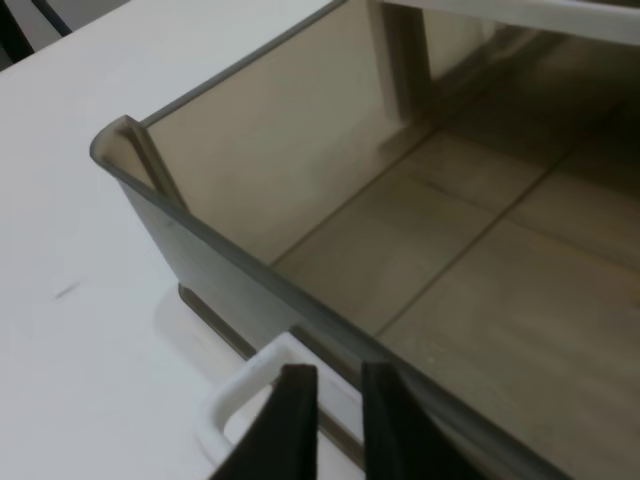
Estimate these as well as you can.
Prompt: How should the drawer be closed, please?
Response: Push its front gently and evenly until it is fully shut.

Prompt: What distance separates point (134, 149) from the camera? Reply in plain English.
Response: The camera is separated from point (134, 149) by 240 millimetres.

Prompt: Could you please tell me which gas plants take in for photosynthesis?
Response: Carbon dioxide.

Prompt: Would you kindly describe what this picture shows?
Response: It shows an open, empty-looking drawer with a pale handle on its front, seen from above, with dark gripper fingertips at the bottom edge and a plain white surface to the left.

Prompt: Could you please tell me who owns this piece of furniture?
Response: Sorry, the photo can't show that.

Prompt: Distance of the drawer at (399, 251) from the lens? Reply in plain English.
Response: Measured from the camera, the drawer at (399, 251) is 277 millimetres away.

Prompt: Depth to point (59, 282), please. Reply in plain English.
Response: Along the camera's viewing axis, point (59, 282) is 286 millimetres out.

Prompt: What's the camera's distance to point (432, 111)? Reply in plain English.
Response: From the lens, point (432, 111) is about 338 millimetres away.

